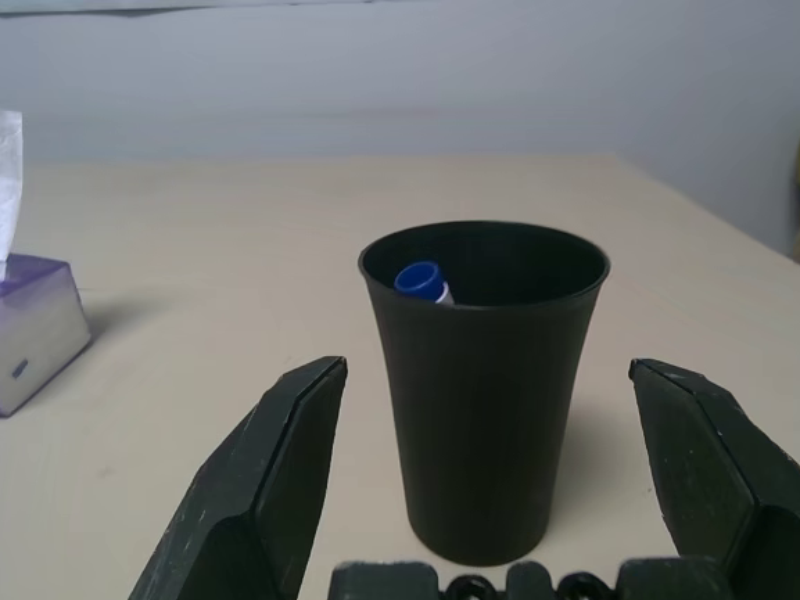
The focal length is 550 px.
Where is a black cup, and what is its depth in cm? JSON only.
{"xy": [483, 367], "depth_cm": 16.4}
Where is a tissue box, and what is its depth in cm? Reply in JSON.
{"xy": [42, 329], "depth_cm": 33.6}
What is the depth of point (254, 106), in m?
1.307
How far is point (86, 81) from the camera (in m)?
1.271
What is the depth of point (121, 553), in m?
0.220
